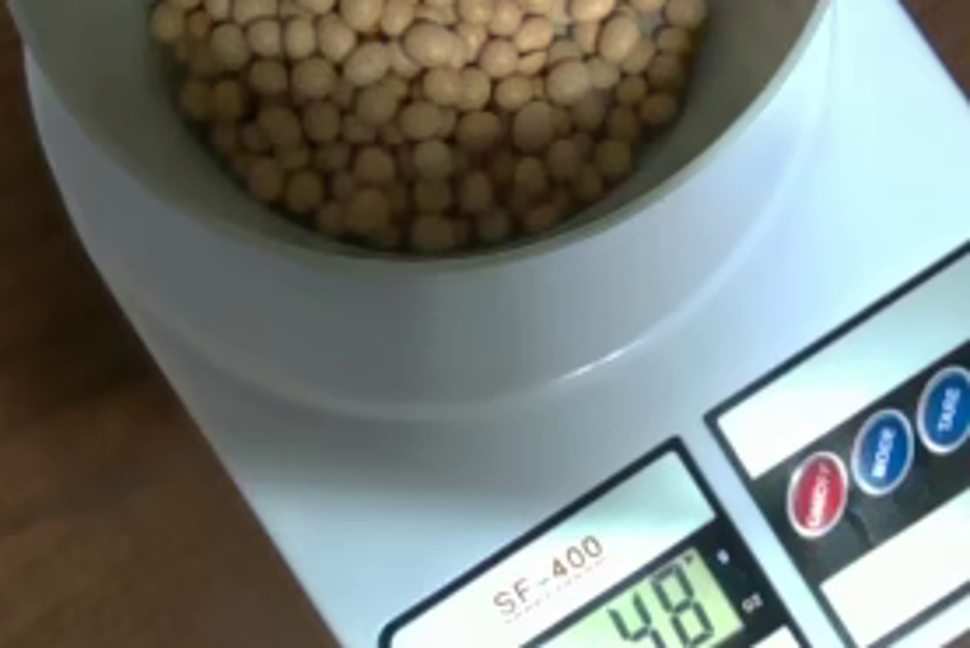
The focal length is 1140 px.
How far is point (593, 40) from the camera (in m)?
0.185
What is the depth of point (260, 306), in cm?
17.3
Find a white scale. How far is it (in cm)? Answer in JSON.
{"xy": [642, 551], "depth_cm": 21.1}
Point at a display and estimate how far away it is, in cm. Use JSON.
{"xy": [667, 618], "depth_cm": 21.2}
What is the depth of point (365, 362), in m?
0.174
